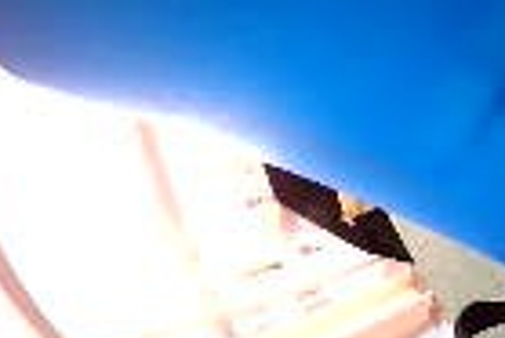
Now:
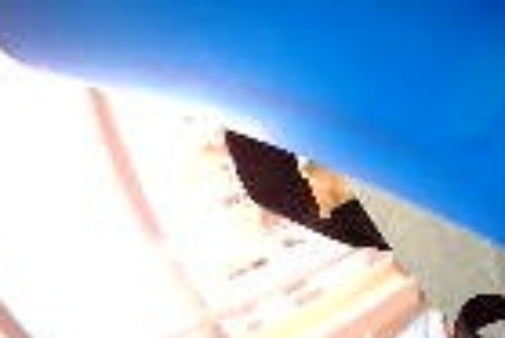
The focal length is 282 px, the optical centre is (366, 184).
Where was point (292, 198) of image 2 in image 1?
[318, 202]
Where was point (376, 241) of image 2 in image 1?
[396, 251]
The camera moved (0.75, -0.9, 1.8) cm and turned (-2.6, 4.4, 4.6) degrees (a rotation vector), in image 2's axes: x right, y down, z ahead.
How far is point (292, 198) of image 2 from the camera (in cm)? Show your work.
Same point in image 1: (318, 202)
Lens distortion: small
Without the rotation = (318, 202) rotated by (2.6, -4.4, -4.6) degrees = (297, 194)
Parallax in x = 297 - 292 = 5 px, too small to triangulate
Depth by eye ≈ 80.8 cm
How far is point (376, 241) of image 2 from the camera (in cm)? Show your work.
Same point in image 1: (396, 251)
Lens distortion: small
Without the rotation = (396, 251) rotated by (2.6, -4.4, -4.6) degrees = (379, 236)
Parallax in y = 236 - 241 = -5 px, too small to triangulate
Depth by eye ≈ 80.5 cm
